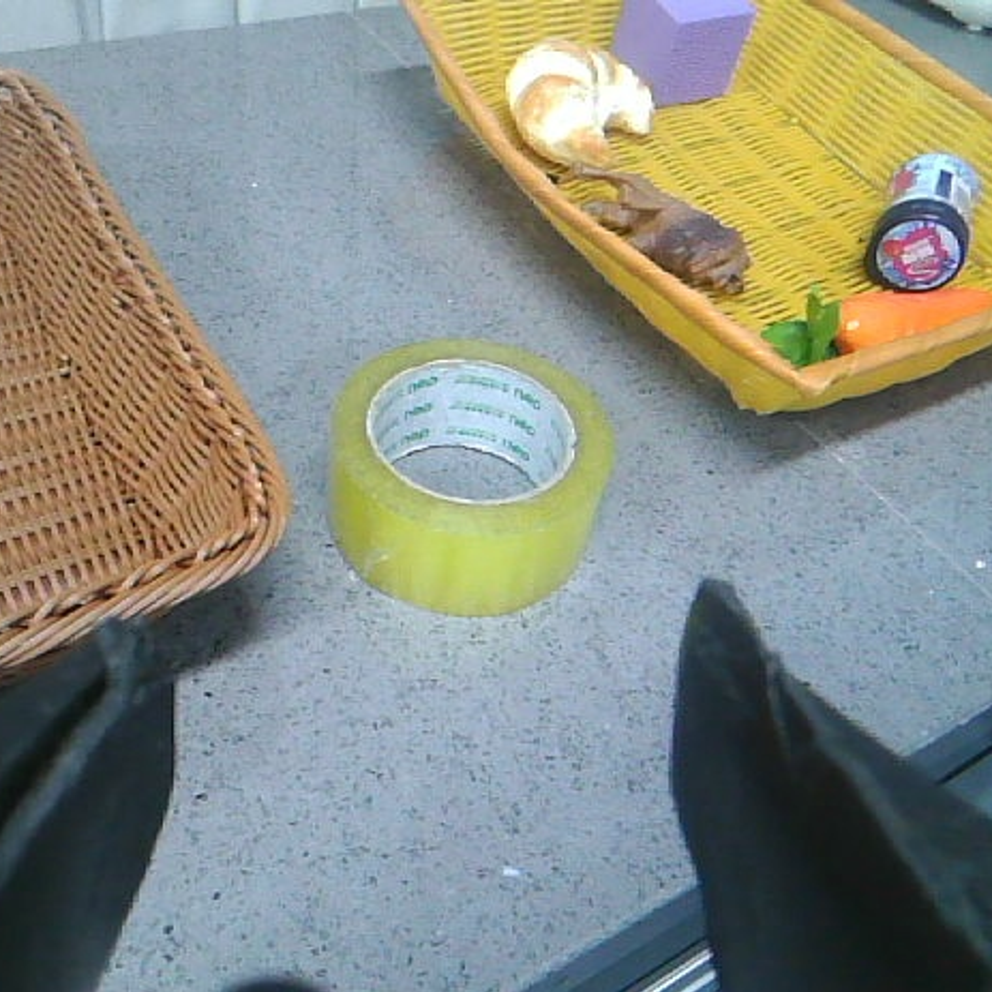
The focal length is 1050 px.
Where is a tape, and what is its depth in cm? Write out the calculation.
Pixel: (455, 555)
Endpoints: (331, 477), (607, 477)
Size in the image = 607 - 331 = 276 px
Actual size ~ 10.4 cm
Depth = focal length * actual size / size in the image = 1050 * 10.4 / 276 = 39.6 cm
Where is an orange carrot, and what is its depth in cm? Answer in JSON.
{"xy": [873, 320], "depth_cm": 48.8}
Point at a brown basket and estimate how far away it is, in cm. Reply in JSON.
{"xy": [16, 455], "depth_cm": 41.3}
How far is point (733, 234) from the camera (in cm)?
54.3
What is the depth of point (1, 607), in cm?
36.7
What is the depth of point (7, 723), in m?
0.086
